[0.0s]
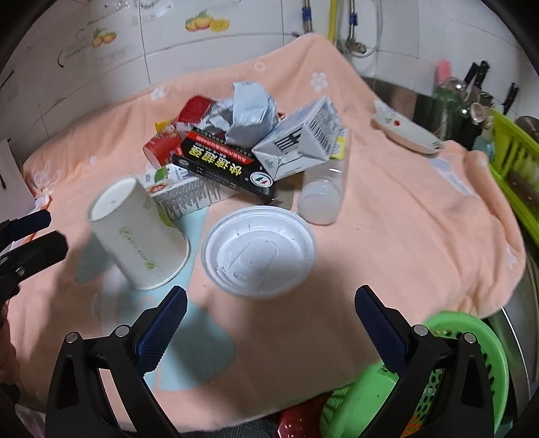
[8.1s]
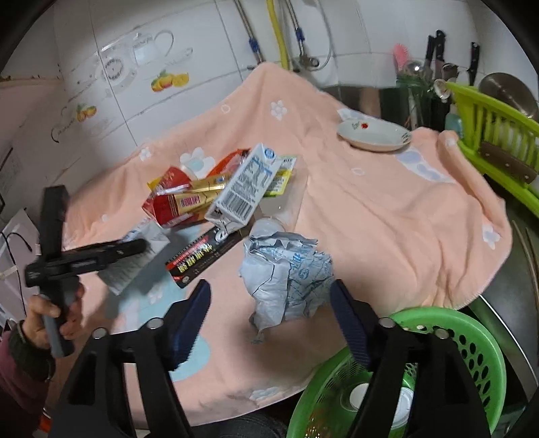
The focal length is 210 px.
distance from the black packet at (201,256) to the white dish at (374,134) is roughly 469 mm
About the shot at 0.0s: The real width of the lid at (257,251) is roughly 97 mm.
